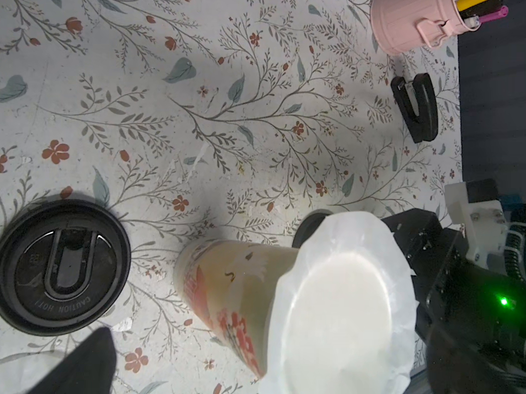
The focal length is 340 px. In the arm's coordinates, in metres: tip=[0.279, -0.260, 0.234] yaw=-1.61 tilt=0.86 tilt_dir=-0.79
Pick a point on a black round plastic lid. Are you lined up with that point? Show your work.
Black round plastic lid: pixel (63, 250)
Going straight down, the gripper lands at: (102, 251)
Error right in the picture ≈ -0.025 m
Error up in the picture ≈ 0.003 m
Picture right, in the arm's axes = (cos(yaw), sin(yaw)) = (cos(-1.61), sin(-1.61)) = (-0.039, -0.999)
Picture up, in the arm's axes = (-sin(yaw), cos(yaw)) = (0.999, -0.039)
Move = error right · picture right + error up · picture up = -0.025 · (-0.039, -0.999) + 0.003 · (0.999, -0.039) = (0.004, 0.025) m
New position = tip + move = (0.279, -0.260) + (0.004, 0.025) = (0.283, -0.235) m
Length of the move = √(0.004² + 0.025²) = 0.025 m
Lined up (within 0.02 m)? 0.025 ≥ 0.02, so no
